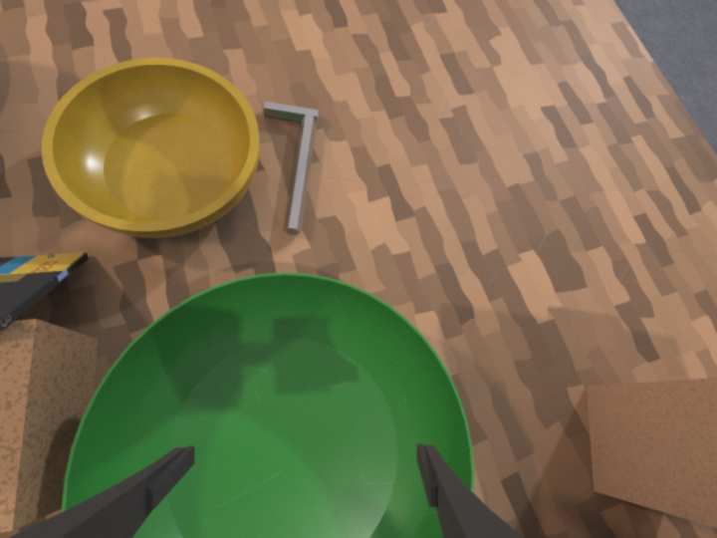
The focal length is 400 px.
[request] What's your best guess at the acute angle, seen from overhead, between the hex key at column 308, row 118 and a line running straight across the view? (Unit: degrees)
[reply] 85°
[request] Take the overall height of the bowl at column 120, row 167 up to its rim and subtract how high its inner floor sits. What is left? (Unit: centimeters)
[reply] 2.4 cm
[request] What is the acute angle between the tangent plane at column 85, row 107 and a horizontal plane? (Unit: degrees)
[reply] 79°
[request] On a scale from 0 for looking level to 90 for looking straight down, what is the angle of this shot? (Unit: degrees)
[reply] 70°
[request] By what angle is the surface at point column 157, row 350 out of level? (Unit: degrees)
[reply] 65°
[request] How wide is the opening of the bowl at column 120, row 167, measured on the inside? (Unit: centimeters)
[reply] 9.3 cm
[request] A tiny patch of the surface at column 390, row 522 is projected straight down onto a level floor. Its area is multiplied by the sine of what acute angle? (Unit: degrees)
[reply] 51°
